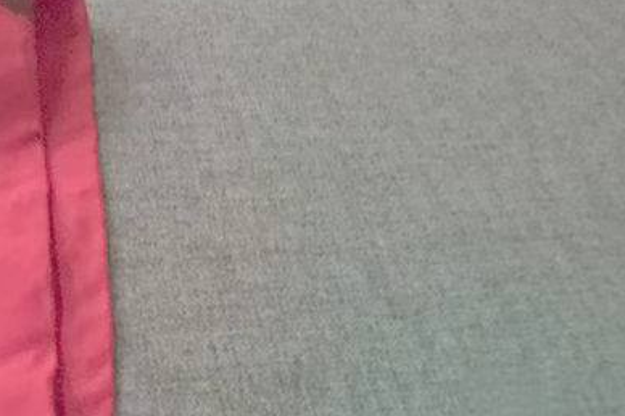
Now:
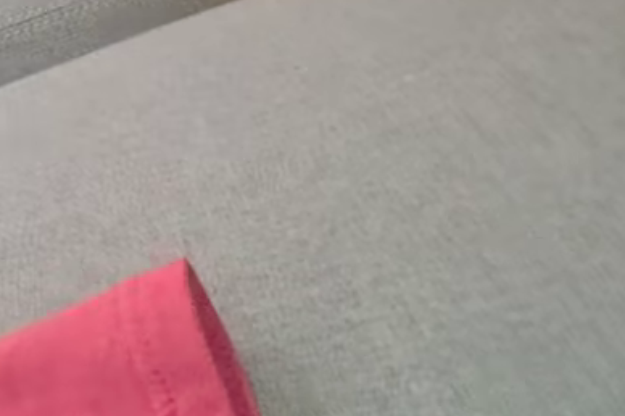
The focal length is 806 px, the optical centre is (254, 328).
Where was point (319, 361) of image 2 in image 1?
[133, 154]
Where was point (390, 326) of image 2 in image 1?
[217, 135]
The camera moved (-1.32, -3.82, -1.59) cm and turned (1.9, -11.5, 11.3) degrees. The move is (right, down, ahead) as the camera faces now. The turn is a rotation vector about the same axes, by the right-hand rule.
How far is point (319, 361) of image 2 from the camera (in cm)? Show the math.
In image 1: (133, 154)
Lens distortion: small
Without the rotation = (133, 154) rotated by (-1.9, 11.5, -11.3) degrees = (266, 195)
Disparity in y = 195 − 361 = -166 px
Pixels from centre = 195 − 328 = -133 px
Depth = (focal length × move down − pixels from centre × move ahead) ÷ disparity = (806 × (-3.82) − (-133) × (-1.59)) ÷ (-166) = (-3078.92 − 211.47) ÷ (-166) = -3290.39 ÷ (-166) = 19.8 cm
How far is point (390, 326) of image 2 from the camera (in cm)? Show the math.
In image 1: (217, 135)
Lens distortion: small
Without the rotation = (217, 135) rotated by (-1.9, 11.5, -11.3) degrees = (344, 157)
Disparity in y = 157 − 326 = -169 px
Pixels from centre = 157 − 328 = -171 px
Depth = (focal length × move down − pixels from centre × move ahead) ÷ disparity = (806 × (-3.82) − (-171) × (-1.59)) ÷ (-169) = (-3078.92 − 271.89) ÷ (-169) = -3350.81 ÷ (-169) = 19.8 cm
